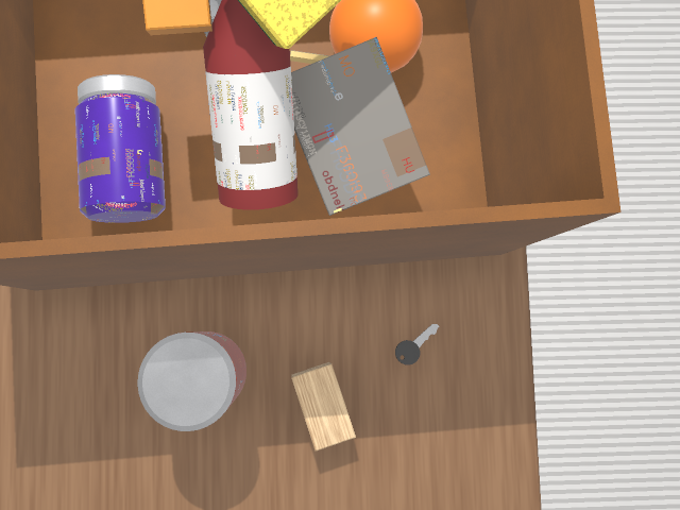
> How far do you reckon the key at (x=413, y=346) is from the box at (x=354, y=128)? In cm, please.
It comes to 19.4 cm.
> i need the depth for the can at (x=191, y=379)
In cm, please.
It's roughly 46.1 cm from the lens.
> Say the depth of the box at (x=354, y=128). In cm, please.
Roughly 52.3 cm from the viewpoint.
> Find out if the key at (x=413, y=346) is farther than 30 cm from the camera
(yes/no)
Yes.
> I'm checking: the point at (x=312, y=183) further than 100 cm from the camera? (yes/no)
No.
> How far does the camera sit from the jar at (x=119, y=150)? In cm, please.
The depth is 52.7 cm.
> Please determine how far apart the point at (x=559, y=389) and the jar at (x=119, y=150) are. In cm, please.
Around 111.3 cm.
